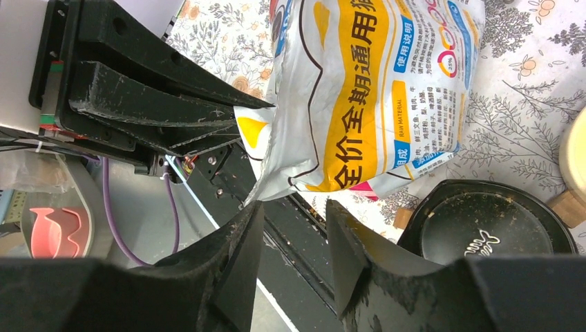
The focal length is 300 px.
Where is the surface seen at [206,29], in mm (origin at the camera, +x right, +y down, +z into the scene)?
(-168, -264, 560)

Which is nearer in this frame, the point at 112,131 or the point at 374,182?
the point at 112,131

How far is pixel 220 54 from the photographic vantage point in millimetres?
534

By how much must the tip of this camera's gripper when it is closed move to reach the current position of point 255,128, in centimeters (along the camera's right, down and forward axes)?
(-2.2, -4.1, 2.2)

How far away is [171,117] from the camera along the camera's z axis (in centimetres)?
16.0

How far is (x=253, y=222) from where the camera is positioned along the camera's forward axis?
0.12 metres

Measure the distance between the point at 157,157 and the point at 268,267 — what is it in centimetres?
27.2

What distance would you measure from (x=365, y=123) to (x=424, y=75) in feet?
0.18

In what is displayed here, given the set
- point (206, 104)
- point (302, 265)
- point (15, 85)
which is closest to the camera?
point (15, 85)

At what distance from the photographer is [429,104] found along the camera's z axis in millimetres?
192

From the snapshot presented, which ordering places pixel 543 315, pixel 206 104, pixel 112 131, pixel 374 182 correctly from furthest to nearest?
pixel 374 182, pixel 206 104, pixel 112 131, pixel 543 315

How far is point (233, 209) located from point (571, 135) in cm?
40.7

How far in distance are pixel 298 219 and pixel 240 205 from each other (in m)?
0.11

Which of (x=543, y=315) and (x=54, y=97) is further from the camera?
(x=54, y=97)

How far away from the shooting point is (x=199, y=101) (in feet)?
0.57

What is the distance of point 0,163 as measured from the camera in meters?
0.62

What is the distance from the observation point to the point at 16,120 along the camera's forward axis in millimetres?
121

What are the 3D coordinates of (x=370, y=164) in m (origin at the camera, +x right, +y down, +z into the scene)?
(0.044, -0.003, 0.178)

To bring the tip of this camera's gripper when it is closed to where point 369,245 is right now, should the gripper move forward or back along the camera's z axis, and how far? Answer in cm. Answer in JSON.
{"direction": "back", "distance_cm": 6.3}

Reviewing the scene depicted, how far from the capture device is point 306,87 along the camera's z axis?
14.9 centimetres

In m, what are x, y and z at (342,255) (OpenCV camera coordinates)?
(0.016, 0.029, 0.101)

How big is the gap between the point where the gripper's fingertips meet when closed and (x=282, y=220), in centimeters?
28.4

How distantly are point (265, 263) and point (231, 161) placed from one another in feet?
0.56

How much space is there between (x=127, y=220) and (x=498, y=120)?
2.221 ft

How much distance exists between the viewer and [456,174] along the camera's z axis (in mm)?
319

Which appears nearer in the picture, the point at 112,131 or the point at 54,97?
the point at 54,97

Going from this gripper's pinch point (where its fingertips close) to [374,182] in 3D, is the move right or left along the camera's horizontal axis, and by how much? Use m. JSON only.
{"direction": "right", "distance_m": 0.061}
